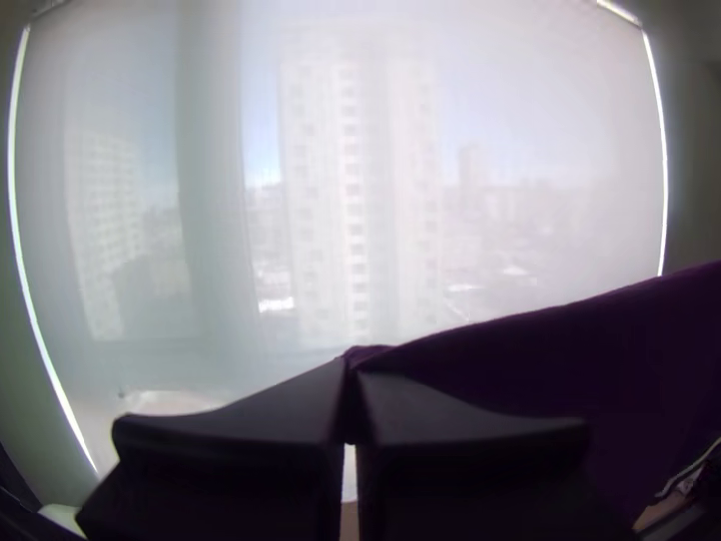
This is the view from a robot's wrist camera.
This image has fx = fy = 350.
| viewer distance to the point at (601, 114) | 28.0 inches. |
| Distance (the point at (86, 405), the point at (394, 110)) | 41.2 inches. |
| the point at (486, 174)-the point at (159, 209) closer to camera | The point at (159, 209). |
| the point at (234, 145) camera depth | 23.9 inches. |
| camera depth of the point at (86, 405) | 25.7 inches. |
| the point at (430, 32) camera range | 23.9 inches. |
